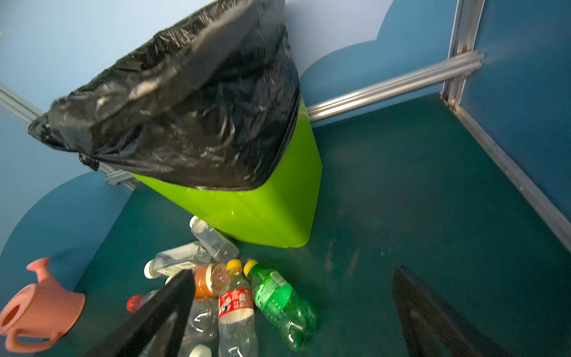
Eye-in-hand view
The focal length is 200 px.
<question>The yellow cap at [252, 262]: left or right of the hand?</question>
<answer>Left.</answer>
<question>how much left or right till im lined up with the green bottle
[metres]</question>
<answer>0.009 m right.</answer>
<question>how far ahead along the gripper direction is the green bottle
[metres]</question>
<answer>0.118 m.</answer>
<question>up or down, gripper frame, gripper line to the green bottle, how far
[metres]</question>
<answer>0.247 m down.</answer>
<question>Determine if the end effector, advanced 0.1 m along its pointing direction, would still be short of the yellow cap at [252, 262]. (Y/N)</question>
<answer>Y.</answer>
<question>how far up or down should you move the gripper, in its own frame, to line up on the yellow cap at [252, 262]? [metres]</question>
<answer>0.257 m down.</answer>
